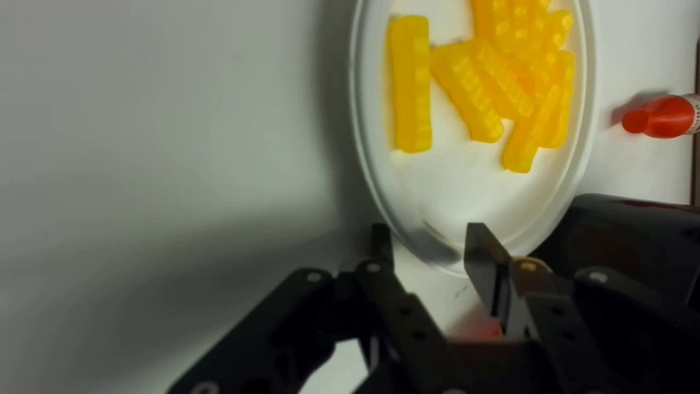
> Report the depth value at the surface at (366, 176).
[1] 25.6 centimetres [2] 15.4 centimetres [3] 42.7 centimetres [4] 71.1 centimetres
2
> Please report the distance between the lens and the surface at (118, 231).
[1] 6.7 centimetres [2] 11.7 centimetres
2
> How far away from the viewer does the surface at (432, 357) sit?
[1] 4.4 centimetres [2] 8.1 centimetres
2
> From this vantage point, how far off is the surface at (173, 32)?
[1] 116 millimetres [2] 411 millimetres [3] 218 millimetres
1
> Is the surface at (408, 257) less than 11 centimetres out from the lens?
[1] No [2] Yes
1
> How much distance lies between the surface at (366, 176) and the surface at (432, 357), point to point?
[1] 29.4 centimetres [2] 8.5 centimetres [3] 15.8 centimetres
2
